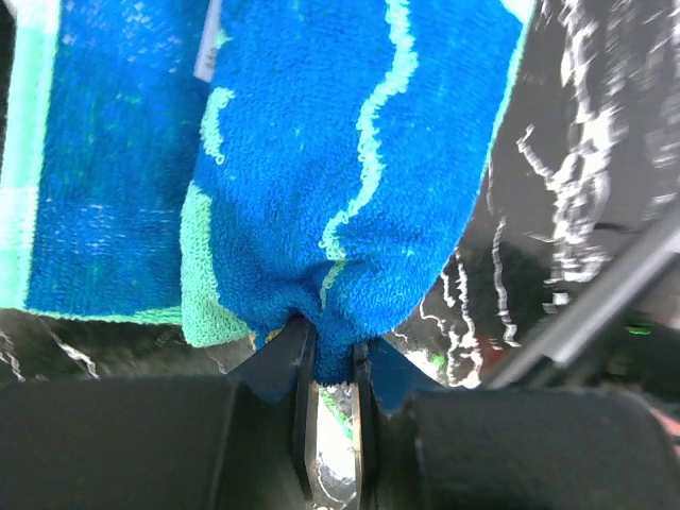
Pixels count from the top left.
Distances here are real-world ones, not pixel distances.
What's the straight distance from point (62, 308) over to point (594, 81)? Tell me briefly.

The distance separating point (62, 308) and point (594, 81) is roughly 26.7 centimetres.

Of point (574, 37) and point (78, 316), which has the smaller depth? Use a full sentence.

Of point (574, 37) and point (78, 316), the shallower in depth is point (78, 316).

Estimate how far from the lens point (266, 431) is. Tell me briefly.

The scene depth at point (266, 431) is 5.4 centimetres.

